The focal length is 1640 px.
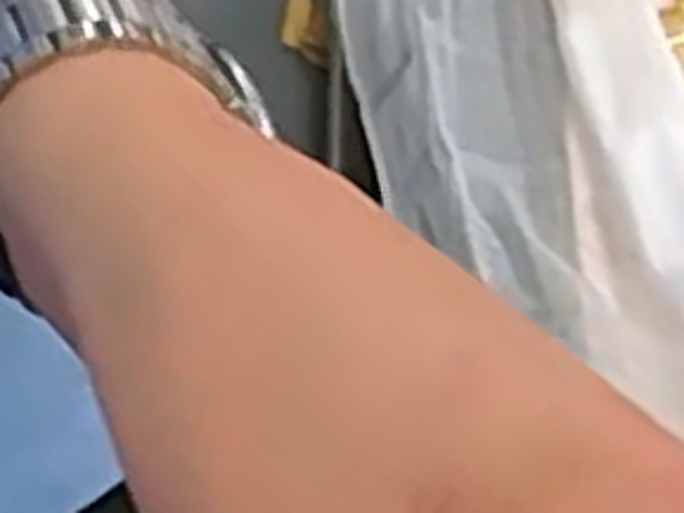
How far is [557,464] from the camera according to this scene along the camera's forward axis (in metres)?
0.230

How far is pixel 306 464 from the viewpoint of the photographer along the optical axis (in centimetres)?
22.3

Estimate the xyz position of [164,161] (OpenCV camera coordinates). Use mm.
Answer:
(-27, -15, 253)

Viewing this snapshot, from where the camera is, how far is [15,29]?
28.1cm

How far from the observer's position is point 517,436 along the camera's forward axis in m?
0.231

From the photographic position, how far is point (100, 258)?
24.8 cm

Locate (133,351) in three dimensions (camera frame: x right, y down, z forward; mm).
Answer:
(-30, 14, 239)

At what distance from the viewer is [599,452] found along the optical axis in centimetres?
23.3

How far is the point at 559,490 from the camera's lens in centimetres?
22.9

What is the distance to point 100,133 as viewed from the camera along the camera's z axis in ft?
0.843

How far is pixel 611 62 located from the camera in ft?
1.366
